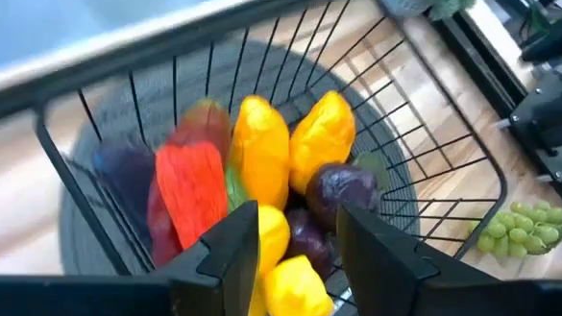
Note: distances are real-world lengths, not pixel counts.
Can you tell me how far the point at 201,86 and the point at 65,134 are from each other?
0.13 m

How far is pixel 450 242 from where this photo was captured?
38.8cm

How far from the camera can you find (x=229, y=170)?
21.9cm

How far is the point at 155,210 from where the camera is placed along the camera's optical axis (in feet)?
0.56

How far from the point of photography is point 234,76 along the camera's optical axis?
1.110 ft

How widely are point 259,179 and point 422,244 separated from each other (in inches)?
7.72

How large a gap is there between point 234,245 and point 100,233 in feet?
0.36

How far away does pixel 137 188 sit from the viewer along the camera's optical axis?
19.1cm

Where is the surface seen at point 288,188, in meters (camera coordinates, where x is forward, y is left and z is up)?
(0.296, -0.007, -0.029)

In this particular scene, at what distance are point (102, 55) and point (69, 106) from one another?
2.24 inches

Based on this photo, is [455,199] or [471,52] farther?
[471,52]

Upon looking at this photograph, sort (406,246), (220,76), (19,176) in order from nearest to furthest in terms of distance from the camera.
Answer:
(406,246), (19,176), (220,76)

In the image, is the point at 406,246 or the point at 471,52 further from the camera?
the point at 471,52

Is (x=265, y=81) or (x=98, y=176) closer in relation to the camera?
(x=98, y=176)

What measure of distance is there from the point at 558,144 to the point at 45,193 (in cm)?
65.6

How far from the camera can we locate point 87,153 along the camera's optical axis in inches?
10.41

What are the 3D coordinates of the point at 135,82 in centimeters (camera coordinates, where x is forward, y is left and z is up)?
(29.7, 14.0, 7.3)

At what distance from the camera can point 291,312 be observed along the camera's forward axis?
0.20 metres

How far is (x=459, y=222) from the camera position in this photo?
405 millimetres

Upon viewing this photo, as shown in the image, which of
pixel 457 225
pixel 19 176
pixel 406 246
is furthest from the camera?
pixel 457 225

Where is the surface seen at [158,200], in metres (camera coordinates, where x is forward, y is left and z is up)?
(0.172, 0.068, -0.024)

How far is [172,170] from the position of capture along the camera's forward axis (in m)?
0.16

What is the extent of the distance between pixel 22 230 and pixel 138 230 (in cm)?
12.0
